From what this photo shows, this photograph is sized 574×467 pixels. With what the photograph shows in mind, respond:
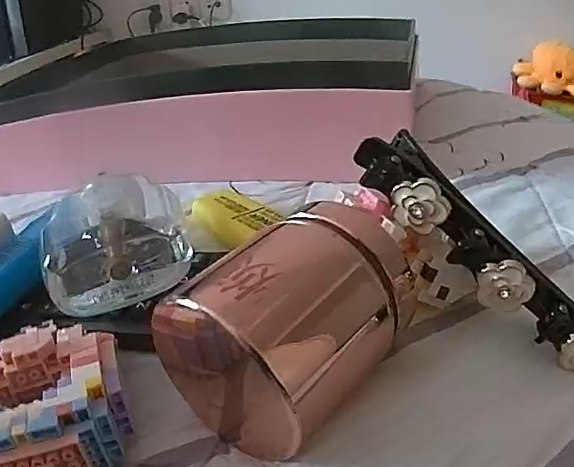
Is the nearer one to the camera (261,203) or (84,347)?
(84,347)

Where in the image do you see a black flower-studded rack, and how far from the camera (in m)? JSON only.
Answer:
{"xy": [486, 250], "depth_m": 0.137}

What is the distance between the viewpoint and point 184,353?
11.6 cm

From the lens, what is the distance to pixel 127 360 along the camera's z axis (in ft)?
0.494

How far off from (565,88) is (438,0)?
387 millimetres

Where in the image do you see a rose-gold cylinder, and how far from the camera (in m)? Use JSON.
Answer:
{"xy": [280, 327], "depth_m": 0.108}

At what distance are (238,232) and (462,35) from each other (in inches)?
49.38

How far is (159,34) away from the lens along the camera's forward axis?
18.39 inches

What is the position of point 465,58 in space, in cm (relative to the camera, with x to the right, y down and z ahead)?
(44.2, -47.0, 126.8)

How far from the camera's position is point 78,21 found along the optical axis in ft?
4.298

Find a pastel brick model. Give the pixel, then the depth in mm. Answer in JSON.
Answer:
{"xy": [40, 413], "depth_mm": 108}

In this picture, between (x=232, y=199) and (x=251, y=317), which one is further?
(x=232, y=199)

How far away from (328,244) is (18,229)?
0.191 meters

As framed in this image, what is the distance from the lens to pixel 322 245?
125 mm

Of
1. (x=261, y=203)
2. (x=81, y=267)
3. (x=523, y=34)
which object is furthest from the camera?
(x=523, y=34)

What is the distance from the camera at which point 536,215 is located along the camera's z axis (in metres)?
0.208

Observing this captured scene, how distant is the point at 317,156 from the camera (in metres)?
0.252

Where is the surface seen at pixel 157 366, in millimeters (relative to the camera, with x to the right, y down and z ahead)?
(-38, 37, 147)

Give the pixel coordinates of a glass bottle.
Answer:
(117, 250)

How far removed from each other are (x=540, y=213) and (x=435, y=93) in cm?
20.7

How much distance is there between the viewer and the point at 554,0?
113.6cm
